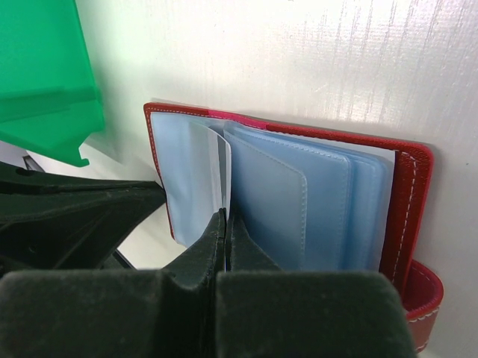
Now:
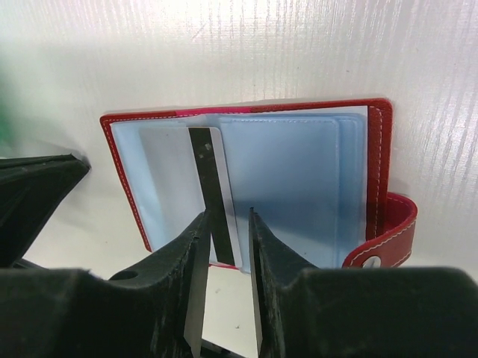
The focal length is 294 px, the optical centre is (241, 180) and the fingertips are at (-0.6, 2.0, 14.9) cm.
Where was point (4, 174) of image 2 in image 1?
[89, 198]
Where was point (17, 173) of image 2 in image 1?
[101, 198]
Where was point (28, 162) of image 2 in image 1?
[113, 186]
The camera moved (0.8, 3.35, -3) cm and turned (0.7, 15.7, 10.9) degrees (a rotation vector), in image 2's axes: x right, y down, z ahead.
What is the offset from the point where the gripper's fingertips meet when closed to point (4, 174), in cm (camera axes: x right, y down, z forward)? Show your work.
Match in image 1: (89, 198)
Lens distortion: small
Corrected for the turn = (89, 198) rotated by (-0.7, -15.7, -10.9) degrees = (-25, 249)
Disparity in y = 249 - 174 = 75 px
Pixels from centre = 249 - 180 = 69 px
Depth = (focal length * move down - pixels from centre * move ahead) / disparity = (294 * 3.35 - 69 * (-3)) / 75 = (984.9 - (-207)) / 75 = 1191.9 / 75 = 15.9 cm
Right of the camera ≈ -13.0 cm
Down from the camera ≈ -0.4 cm
From the fingertips = (right, down, depth) - fingertips = (-13.0, -0.4, 15.9) - (-0.6, 2.0, 14.9) = (-12.4, -2.4, 1.0) cm
Would the fingertips close on that exact spot? no
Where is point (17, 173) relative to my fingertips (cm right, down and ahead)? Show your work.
Match in image 1: (101, 198)
Lens distortion: small
Corrected for the turn = (101, 198) rotated by (-0.7, -15.7, -10.9) degrees = (-8, 246)
Disparity in y = 246 - 173 = 73 px
Pixels from centre = 246 - 180 = 66 px
Depth = (focal length * move down - pixels from centre * move ahead) / disparity = (294 * 3.35 - 66 * (-3)) / 73 = (984.9 - (-198)) / 73 = 1182.9 / 73 = 16.2 cm
Right of the camera ≈ -12.5 cm
Down from the camera ≈ -0.4 cm
From the fingertips = (right, down, depth) - fingertips = (-12.5, -0.4, 16.2) - (-0.6, 2.0, 14.9) = (-11.9, -2.4, 1.3) cm
Would the fingertips close on that exact spot? no
